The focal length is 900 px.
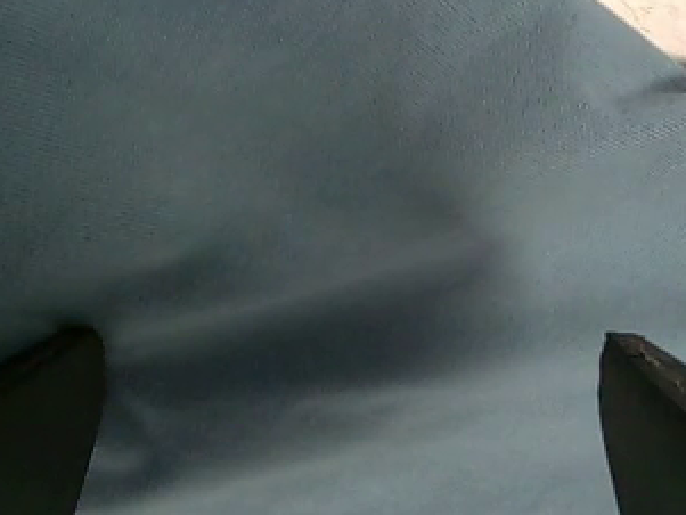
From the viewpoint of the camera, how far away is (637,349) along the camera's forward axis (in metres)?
0.129

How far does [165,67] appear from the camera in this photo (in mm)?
124

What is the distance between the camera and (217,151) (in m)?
0.134

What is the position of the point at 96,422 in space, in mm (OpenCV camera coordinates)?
(-41, 27, 150)

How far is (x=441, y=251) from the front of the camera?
163 mm

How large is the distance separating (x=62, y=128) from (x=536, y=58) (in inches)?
2.88

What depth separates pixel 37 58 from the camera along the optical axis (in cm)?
11.7

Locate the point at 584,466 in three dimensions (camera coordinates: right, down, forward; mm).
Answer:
(61, 52, 223)

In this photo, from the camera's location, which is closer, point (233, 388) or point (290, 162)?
point (290, 162)

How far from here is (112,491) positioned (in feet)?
0.550

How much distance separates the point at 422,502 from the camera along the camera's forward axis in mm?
205

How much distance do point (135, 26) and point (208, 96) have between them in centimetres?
1.5

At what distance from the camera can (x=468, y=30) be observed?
0.135m

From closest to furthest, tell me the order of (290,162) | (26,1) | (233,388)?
(26,1)
(290,162)
(233,388)

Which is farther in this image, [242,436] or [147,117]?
[242,436]

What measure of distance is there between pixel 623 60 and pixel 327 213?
0.057m

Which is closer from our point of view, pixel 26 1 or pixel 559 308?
pixel 26 1

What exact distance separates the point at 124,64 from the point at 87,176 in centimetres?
1.7

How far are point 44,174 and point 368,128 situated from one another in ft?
0.159

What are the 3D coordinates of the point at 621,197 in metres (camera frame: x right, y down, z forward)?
(0.054, -0.012, 0.171)

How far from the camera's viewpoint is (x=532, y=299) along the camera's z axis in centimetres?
17.9

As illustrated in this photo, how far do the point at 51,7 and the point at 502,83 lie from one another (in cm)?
6.9

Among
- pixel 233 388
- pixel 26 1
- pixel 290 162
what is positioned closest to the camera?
pixel 26 1
